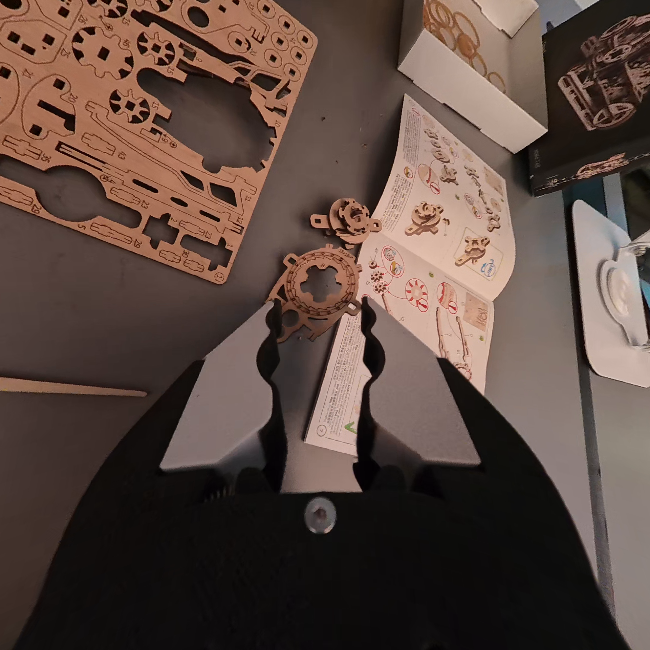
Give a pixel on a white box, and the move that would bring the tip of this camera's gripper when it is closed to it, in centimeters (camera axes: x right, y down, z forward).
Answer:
(468,70), offset (12.5, -20.7, 8.3)

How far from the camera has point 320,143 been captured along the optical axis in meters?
0.195

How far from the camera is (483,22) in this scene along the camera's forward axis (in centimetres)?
32.6

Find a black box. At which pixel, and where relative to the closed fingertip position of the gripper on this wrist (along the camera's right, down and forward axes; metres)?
[598, 105], offset (0.263, -0.197, 0.108)

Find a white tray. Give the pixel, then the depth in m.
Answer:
(615, 299), 0.336 m

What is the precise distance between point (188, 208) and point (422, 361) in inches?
5.34

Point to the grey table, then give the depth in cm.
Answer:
(70,316), 12.0 cm

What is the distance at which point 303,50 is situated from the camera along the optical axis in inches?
6.47

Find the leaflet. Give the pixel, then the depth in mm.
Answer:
[439,263], 223 mm

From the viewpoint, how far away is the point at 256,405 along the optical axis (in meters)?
0.076

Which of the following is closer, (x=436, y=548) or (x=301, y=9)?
(x=436, y=548)

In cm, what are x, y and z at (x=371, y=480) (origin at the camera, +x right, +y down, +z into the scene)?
(2.8, 9.5, 16.6)

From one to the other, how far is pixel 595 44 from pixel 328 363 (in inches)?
16.77

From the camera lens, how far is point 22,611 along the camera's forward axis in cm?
10.0

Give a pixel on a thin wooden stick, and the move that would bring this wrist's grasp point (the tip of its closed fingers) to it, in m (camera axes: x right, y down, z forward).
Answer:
[70,388], offset (-0.104, 0.040, -0.040)

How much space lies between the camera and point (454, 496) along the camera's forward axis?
0.184 ft

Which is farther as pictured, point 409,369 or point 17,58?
point 17,58

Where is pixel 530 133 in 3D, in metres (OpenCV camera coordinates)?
(0.213, -0.198, 0.282)

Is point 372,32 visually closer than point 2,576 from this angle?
No

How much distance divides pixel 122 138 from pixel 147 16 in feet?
0.220

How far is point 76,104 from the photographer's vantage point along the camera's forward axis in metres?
0.124

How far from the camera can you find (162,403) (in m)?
0.077

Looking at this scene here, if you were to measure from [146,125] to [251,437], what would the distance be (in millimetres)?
158
